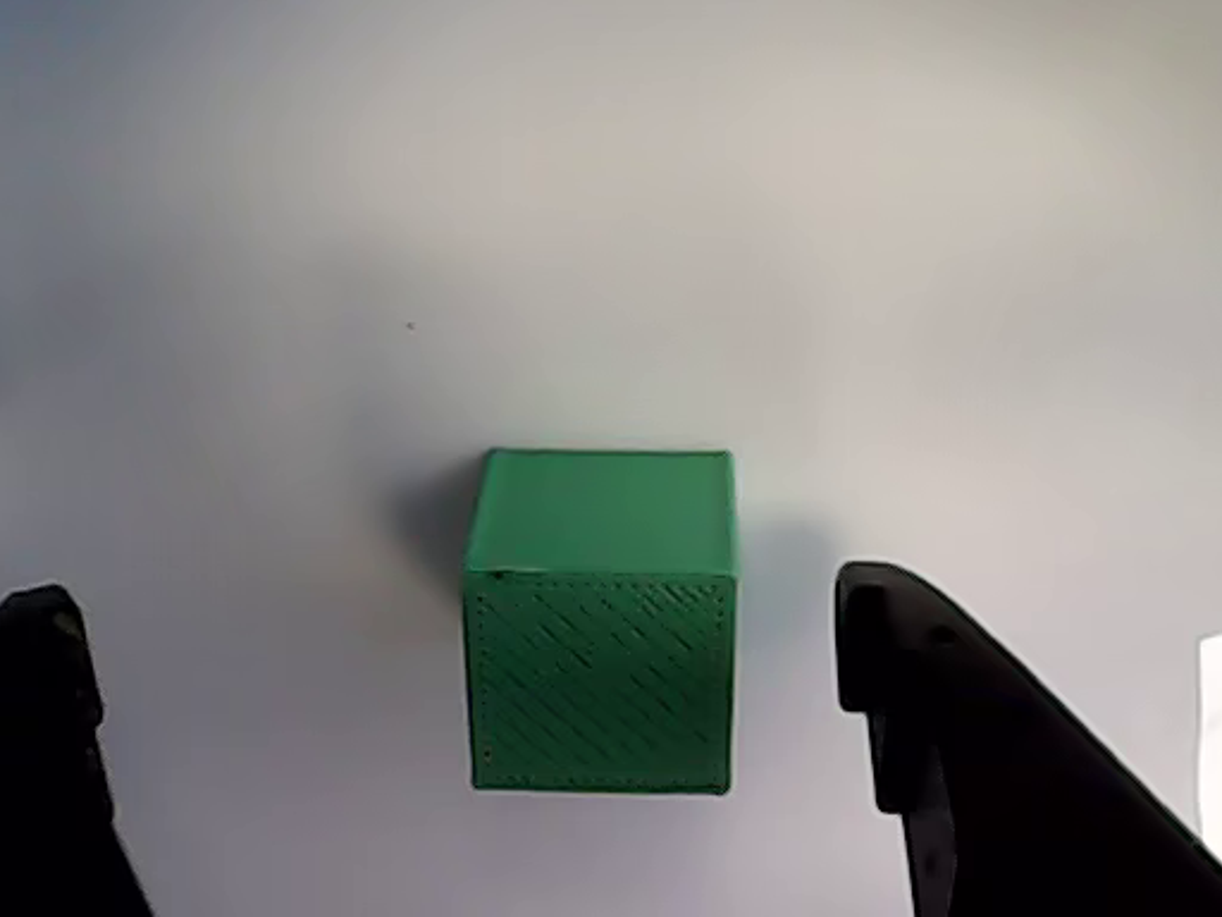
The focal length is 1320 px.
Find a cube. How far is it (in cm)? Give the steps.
Position in the image: (602, 619)
Opposite edges: (464, 622), (736, 622)
Size in pixels = 736 - 464 = 272 px
True size ≈ 2.1 cm
Depth = focal length · true size / size in pixels = 1320 · 2.1 / 272 = 10.2 cm
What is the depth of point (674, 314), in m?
0.116
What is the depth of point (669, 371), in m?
0.118
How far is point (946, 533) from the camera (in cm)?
12.2
